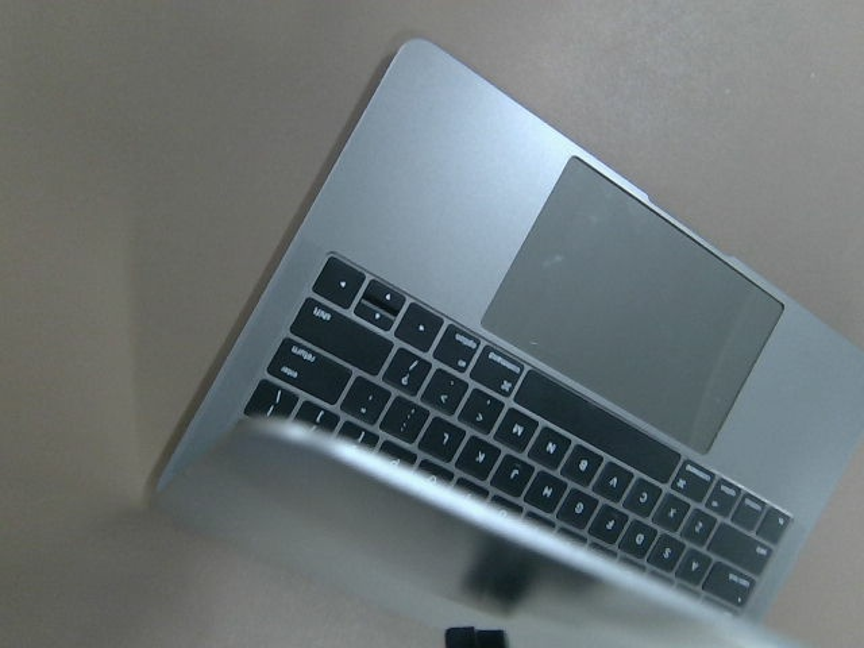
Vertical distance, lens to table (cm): 26.7
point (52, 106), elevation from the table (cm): 0.0
